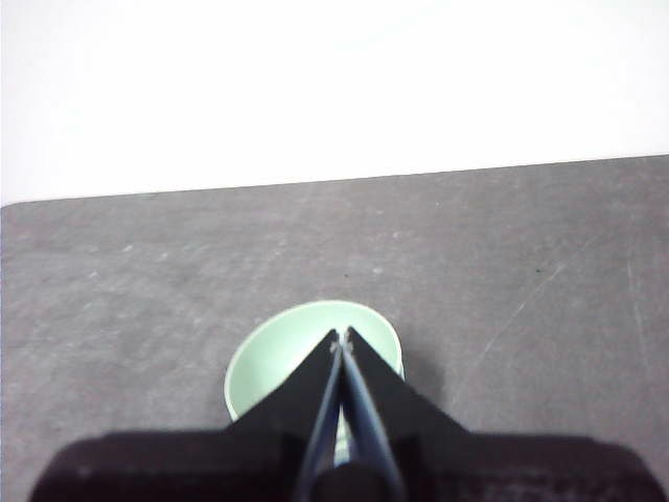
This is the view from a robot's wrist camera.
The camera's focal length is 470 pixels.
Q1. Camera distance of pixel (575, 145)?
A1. It's roughly 0.732 m from the lens.

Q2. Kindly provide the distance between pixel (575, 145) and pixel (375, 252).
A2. ~0.373 m

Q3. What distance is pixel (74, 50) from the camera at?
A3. That's 0.784 m.

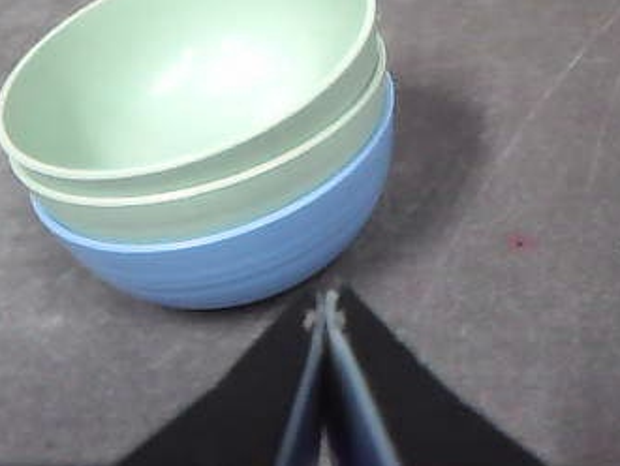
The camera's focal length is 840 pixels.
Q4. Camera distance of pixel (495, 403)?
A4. It's roughly 0.256 m from the lens.

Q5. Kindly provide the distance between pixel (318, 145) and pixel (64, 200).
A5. ~0.078 m

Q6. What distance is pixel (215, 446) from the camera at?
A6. That's 0.086 m.

